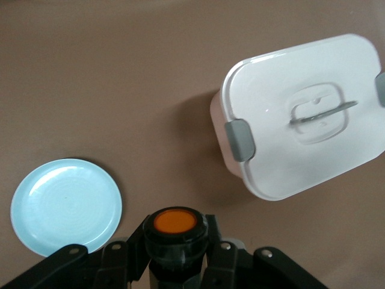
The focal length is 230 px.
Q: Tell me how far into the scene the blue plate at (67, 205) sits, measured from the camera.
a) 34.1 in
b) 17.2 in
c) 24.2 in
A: b
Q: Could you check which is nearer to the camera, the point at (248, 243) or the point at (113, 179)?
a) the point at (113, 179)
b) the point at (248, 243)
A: a
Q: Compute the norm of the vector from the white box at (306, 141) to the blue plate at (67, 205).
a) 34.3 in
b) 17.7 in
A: b
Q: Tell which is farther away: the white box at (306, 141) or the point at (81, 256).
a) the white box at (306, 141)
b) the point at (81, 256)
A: a
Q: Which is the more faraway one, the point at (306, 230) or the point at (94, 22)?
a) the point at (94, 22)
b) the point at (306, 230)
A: b
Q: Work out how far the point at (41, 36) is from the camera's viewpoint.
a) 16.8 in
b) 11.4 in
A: a
